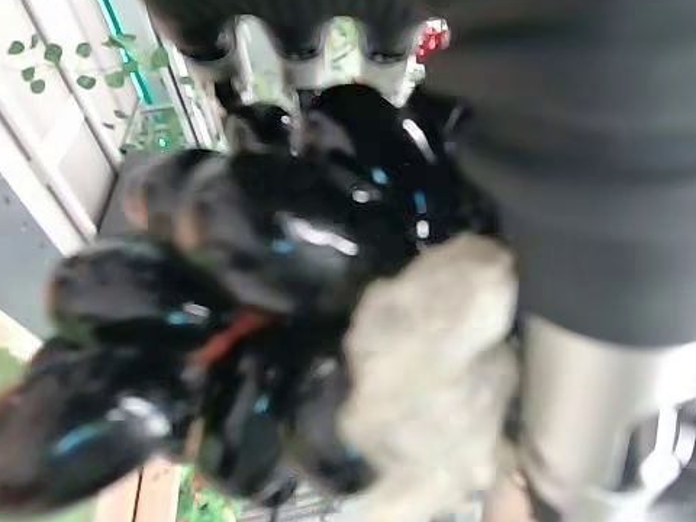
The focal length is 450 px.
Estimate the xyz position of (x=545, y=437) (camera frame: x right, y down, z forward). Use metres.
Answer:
(0.034, 0.031, 0.077)

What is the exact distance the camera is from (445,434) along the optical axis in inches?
3.20

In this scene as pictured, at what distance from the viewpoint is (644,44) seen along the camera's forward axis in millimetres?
46

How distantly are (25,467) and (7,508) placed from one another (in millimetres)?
13

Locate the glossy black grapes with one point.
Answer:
(226, 331)

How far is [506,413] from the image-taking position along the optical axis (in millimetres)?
82

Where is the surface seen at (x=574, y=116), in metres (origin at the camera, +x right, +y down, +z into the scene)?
(0.026, -0.016, 0.053)

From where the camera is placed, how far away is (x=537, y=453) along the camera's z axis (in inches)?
3.25

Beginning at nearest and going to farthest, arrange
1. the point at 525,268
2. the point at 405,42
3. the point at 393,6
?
the point at 525,268
the point at 393,6
the point at 405,42

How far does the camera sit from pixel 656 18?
4.5 centimetres

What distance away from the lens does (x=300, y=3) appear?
0.288 ft

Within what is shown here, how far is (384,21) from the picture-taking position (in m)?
0.10

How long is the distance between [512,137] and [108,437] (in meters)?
0.10

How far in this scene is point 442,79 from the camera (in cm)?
6.8

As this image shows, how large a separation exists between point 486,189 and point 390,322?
1.15 inches

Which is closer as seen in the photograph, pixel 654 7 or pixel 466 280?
pixel 654 7

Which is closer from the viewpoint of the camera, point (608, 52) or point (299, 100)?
point (608, 52)

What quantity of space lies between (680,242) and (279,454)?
0.09m
